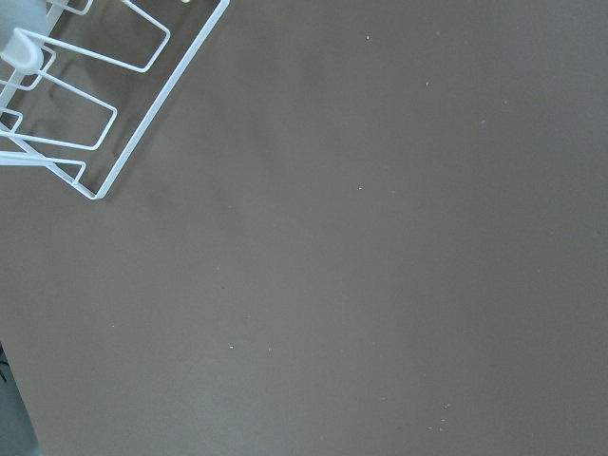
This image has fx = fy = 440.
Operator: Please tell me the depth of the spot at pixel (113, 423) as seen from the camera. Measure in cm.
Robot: 47.4 cm
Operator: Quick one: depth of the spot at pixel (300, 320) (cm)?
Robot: 43.6 cm
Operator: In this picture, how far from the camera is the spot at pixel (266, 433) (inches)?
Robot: 18.0 in
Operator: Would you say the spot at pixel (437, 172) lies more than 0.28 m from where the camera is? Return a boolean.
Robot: True
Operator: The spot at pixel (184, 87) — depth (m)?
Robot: 0.417 m
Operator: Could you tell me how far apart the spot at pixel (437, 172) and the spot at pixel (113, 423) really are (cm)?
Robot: 42.3 cm
